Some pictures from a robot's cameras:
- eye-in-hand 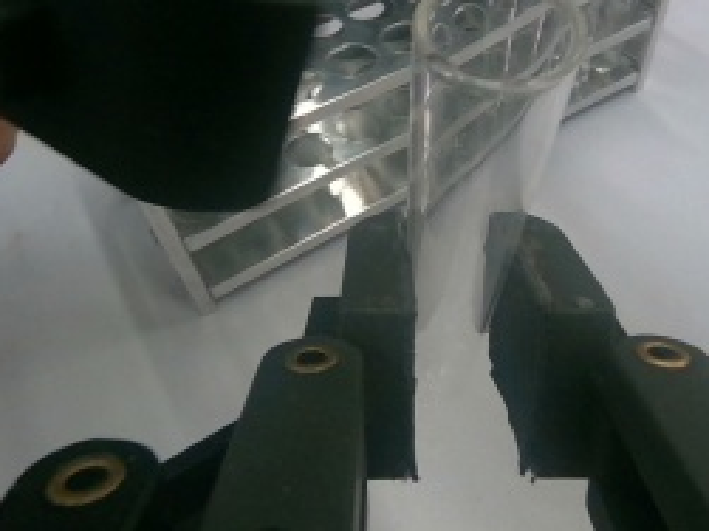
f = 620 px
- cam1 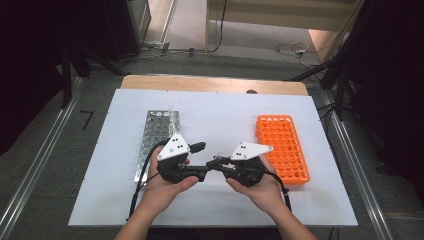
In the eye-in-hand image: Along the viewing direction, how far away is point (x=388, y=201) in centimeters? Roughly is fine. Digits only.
26

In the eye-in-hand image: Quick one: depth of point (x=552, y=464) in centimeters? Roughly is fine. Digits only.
8

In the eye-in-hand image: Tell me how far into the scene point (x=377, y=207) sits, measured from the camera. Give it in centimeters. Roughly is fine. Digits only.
26

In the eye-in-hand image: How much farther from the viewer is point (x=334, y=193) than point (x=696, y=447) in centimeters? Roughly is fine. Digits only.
20

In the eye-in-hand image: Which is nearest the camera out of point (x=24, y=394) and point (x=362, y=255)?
point (x=362, y=255)

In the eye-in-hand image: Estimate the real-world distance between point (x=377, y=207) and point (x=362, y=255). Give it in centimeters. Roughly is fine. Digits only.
17

